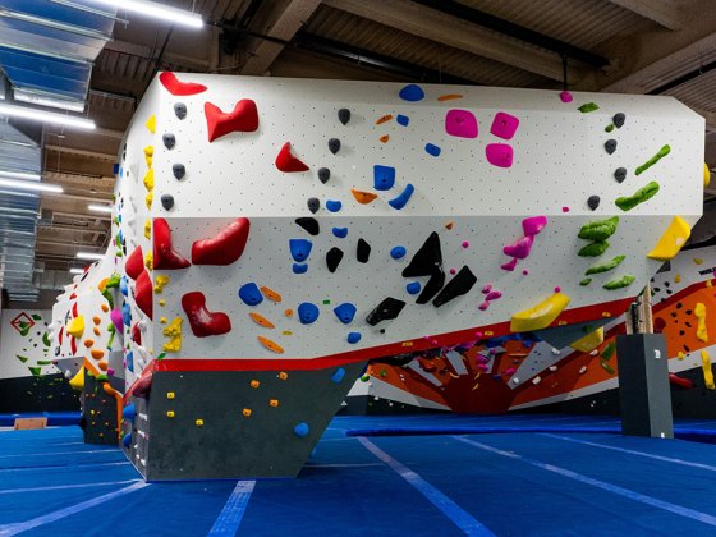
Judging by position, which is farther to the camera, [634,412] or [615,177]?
[634,412]

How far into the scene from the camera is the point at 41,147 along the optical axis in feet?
24.1

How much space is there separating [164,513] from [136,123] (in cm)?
323

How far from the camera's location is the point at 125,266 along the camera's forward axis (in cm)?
513

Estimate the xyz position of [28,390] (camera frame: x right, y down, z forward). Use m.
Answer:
(-10.47, 3.88, 19.99)

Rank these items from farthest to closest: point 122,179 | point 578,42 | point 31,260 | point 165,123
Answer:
1. point 31,260
2. point 578,42
3. point 122,179
4. point 165,123

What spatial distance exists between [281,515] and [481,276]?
2.51 meters

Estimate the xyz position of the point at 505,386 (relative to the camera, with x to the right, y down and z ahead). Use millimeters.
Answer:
(3323, 2662, 14193)

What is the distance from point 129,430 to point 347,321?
2.40 m

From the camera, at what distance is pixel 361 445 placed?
741 cm

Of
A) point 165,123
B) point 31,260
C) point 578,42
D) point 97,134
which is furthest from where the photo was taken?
point 31,260

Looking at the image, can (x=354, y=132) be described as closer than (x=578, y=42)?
Yes

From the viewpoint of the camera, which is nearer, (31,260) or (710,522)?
(710,522)

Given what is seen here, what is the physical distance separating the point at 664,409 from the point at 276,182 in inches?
231

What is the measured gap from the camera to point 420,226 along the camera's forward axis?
4.85m

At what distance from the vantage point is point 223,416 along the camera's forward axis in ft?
15.6

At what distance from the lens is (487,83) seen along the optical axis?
26.5ft

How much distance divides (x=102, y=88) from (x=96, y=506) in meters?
5.66

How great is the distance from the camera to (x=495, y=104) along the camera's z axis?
5024mm

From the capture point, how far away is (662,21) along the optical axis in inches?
251

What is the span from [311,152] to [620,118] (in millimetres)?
2549

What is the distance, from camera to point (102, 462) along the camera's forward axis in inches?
230

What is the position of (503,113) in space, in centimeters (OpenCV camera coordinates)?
(115, -123, 501)
